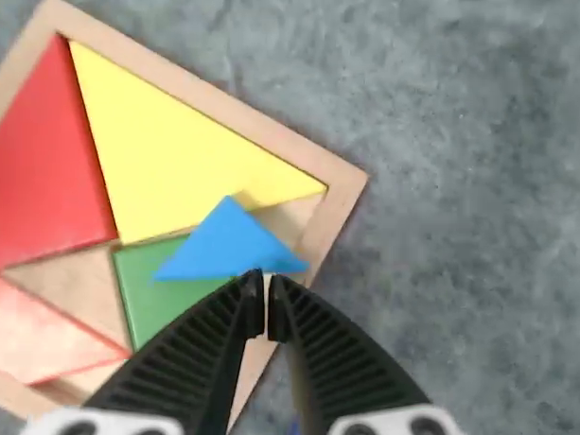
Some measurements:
> The red triangle @ column 40, row 167: less than 68 millimeters from camera? Return a boolean.
false
> whether the spot at pixel column 306, row 338 is farther from the viewer than the yellow triangle @ column 166, row 149
Return a boolean.
false
> Give me the range from the camera to the blue triangle @ column 224, row 243. Report lengths in mm. Leave out the unit.
132
> Tell me how far into the scene the spot at pixel column 420, row 108 sits, measured from the camera. Report lengths in mm. Leave out the unit.
152
> Report the depth value at the spot at pixel column 58, row 353. Report lengths in mm. Leave out the unit.
134
> does the spot at pixel column 79, row 226 exceed 90 millimeters in distance from the camera
Return a boolean.
true
> how far the red triangle @ column 40, row 167 from the spot at pixel column 306, row 338
Report lengths in mm. Leave out the unit.
99
> Are the camera and the spot at pixel column 46, row 323 separated by more than 180 millimeters? Return a boolean.
false
